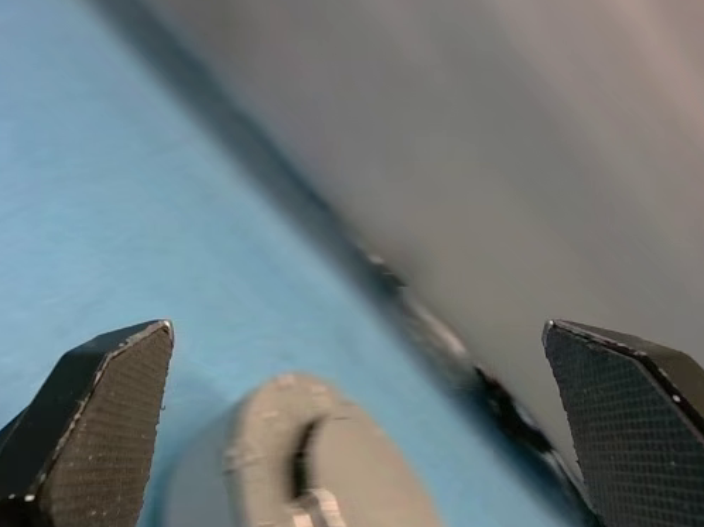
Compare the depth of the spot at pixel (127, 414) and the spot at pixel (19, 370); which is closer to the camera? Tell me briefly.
The spot at pixel (127, 414) is closest.
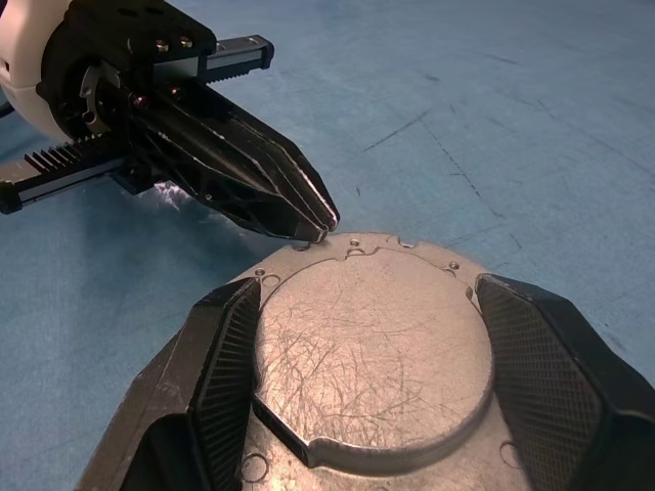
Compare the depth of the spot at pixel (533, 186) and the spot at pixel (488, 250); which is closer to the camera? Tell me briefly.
The spot at pixel (488, 250) is closest.
